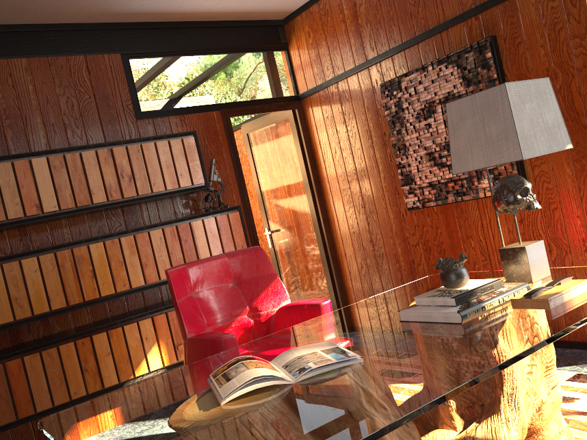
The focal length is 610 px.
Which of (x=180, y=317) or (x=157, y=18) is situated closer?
(x=180, y=317)

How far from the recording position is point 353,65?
4.32 metres

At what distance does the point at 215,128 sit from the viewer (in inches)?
174

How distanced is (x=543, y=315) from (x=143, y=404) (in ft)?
4.01

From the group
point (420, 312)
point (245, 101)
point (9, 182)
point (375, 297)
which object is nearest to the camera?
point (420, 312)

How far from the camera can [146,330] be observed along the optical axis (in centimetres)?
365

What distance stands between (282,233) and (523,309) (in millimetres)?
3448

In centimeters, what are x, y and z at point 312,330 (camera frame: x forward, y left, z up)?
(231, -7, -42)

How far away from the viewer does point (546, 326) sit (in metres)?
1.67

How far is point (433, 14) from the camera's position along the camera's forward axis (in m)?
3.68

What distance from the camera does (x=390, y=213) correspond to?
4.32 meters

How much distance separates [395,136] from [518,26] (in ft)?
3.49

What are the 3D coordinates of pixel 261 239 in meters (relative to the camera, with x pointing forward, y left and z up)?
(5.82, 0.31, -0.19)

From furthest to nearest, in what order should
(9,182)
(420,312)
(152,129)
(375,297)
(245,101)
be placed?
(245,101) > (152,129) > (9,182) > (375,297) > (420,312)

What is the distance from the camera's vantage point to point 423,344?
1773 mm

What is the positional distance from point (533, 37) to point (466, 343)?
2.13 metres

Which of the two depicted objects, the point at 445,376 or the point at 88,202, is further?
the point at 88,202

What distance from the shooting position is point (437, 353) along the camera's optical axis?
65.1 inches

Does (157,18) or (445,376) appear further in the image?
(157,18)

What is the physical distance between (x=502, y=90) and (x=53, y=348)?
2.67 m

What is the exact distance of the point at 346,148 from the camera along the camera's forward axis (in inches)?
179

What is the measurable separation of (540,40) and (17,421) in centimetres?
342

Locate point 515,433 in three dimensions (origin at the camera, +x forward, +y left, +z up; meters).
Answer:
(2.01, -0.74, -0.71)
